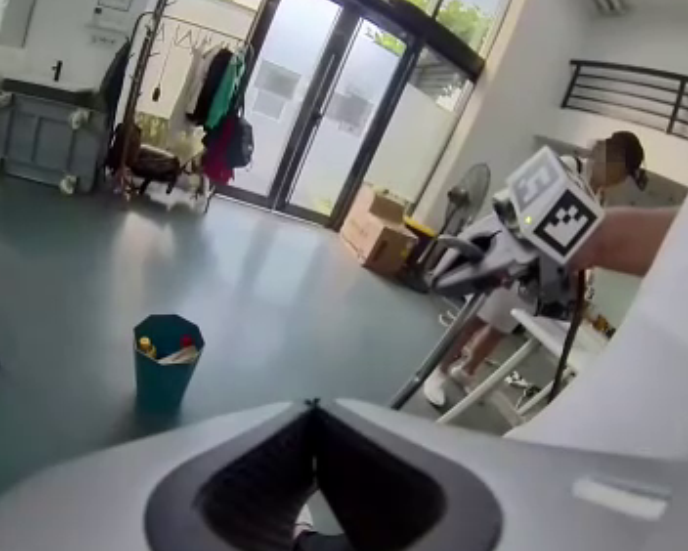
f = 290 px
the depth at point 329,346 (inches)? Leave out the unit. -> 64.8
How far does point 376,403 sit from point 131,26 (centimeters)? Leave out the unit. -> 331.3
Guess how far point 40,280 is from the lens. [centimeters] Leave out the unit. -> 95.8
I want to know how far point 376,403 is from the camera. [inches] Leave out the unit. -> 56.0
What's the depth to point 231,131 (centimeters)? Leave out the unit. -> 225.7
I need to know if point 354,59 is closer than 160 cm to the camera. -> no
